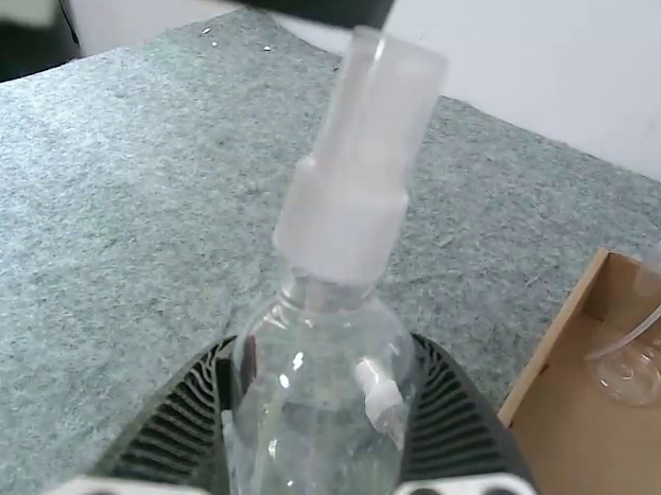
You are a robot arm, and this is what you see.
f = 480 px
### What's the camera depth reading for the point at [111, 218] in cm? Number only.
37.9

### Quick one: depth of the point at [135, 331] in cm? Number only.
30.2

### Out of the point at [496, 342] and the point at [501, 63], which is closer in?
point at [496, 342]

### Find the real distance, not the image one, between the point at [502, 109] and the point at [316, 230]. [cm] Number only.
49.6

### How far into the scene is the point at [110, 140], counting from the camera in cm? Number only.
45.0

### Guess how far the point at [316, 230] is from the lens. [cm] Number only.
9.4

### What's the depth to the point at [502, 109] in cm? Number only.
52.5

